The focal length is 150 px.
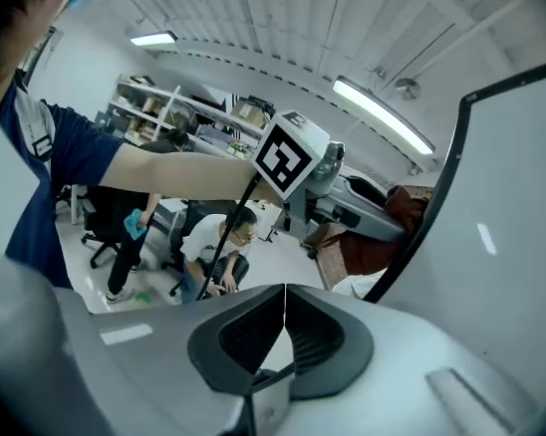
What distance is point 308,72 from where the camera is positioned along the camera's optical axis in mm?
1435

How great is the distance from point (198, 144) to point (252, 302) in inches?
81.57

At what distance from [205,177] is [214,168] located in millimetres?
22

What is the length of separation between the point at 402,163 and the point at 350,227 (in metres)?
2.638

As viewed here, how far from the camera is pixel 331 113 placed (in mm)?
1761

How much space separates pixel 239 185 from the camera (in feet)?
0.793

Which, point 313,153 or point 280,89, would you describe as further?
point 280,89

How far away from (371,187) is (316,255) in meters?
3.800

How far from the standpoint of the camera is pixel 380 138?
171.7 centimetres

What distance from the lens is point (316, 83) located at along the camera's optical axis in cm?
148.6

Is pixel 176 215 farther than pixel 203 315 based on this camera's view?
Yes

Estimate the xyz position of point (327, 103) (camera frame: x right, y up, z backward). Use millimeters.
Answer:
(724, 1592, -1697)

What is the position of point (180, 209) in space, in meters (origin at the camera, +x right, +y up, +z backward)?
(-0.986, 0.085, -1.507)

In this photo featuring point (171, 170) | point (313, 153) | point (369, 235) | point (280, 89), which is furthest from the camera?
point (280, 89)

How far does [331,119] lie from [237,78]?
1.584 m

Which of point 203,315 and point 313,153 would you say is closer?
point 203,315

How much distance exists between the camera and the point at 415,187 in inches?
61.96

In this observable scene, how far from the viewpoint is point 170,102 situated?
5.206 feet

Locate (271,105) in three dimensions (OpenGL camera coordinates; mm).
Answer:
(-39, 1349, -1557)

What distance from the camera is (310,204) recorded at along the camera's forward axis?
6.37 inches

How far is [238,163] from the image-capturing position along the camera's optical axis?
0.236 m

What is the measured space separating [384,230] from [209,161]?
273mm

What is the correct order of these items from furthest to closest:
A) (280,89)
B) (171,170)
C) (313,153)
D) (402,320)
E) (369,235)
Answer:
(280,89) > (171,170) > (369,235) > (313,153) > (402,320)
